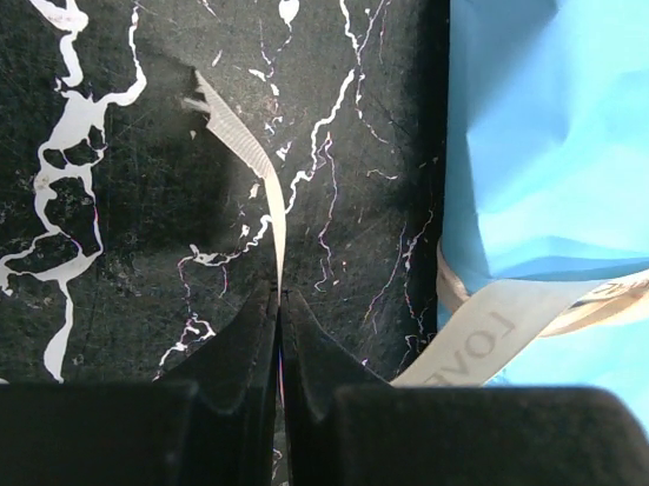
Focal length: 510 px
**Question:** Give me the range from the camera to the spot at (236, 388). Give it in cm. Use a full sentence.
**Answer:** The z-distance from the camera to the spot at (236, 388) is 7.5 cm.

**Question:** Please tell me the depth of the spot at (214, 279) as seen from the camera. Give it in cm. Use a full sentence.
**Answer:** The spot at (214, 279) is at a depth of 17.3 cm.

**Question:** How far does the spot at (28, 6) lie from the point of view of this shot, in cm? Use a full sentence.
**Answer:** The spot at (28, 6) is at a depth of 10.8 cm.

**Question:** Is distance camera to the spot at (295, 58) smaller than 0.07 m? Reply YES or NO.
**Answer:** NO

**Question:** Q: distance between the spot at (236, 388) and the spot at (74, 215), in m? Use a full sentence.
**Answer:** The distance of the spot at (236, 388) from the spot at (74, 215) is about 0.091 m.

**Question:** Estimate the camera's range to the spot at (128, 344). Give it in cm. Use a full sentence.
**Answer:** The spot at (128, 344) has a depth from the camera of 17.1 cm.

